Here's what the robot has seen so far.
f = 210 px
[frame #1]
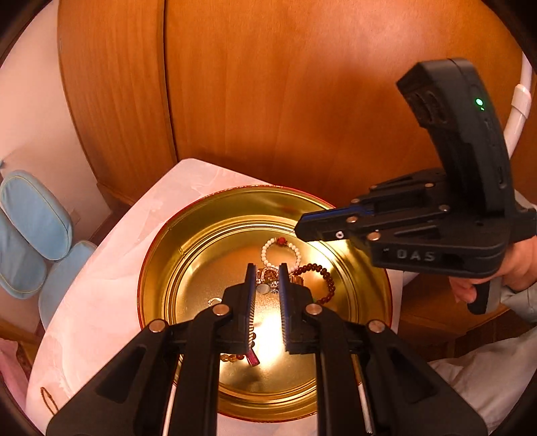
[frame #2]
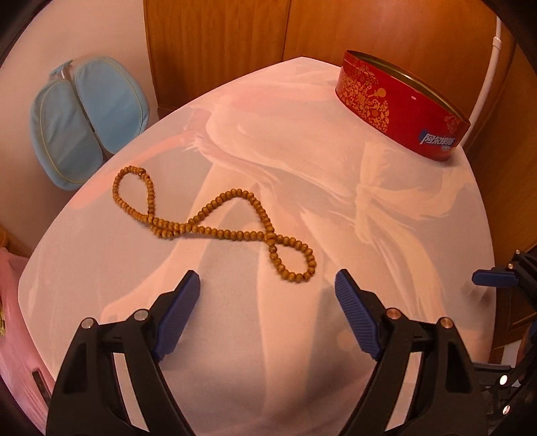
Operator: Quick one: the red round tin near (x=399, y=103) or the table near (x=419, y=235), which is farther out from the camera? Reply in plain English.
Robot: The red round tin sits farther back.
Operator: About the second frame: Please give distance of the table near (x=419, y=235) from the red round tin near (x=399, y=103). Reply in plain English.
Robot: About 6.9 inches.
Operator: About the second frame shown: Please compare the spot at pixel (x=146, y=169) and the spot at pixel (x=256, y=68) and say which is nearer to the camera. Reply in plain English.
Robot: The closer one is the spot at pixel (x=146, y=169).
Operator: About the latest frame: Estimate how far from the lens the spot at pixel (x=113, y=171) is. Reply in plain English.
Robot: 6.5 inches.
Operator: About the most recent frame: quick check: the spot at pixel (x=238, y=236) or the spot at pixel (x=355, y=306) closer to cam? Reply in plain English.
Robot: The spot at pixel (x=355, y=306) is closer to the camera.
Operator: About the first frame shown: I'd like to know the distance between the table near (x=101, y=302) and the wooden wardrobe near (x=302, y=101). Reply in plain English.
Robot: 18.0 inches or so.
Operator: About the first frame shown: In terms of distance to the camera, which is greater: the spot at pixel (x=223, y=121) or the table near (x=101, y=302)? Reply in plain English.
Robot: The spot at pixel (x=223, y=121) lies farther out.
